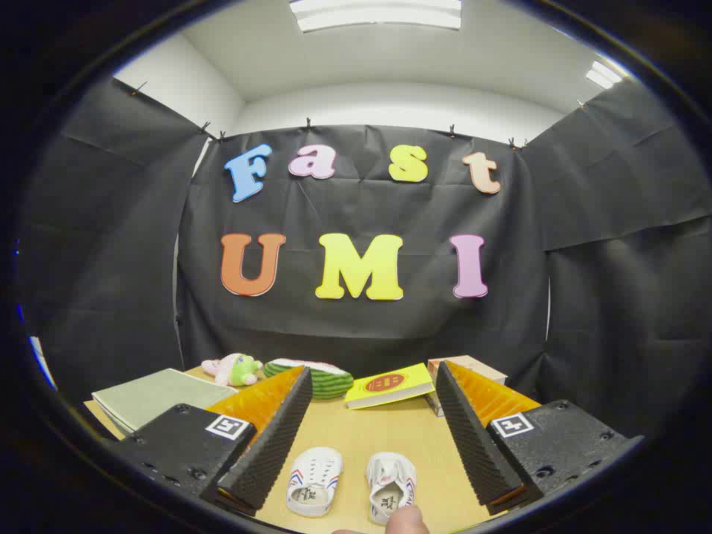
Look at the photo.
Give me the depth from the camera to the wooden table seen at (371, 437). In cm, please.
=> Around 42.0 cm
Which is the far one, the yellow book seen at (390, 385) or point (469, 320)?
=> Point (469, 320)
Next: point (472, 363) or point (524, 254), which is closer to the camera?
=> Point (472, 363)
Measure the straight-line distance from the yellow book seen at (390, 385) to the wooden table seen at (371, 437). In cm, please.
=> Around 22.8 cm
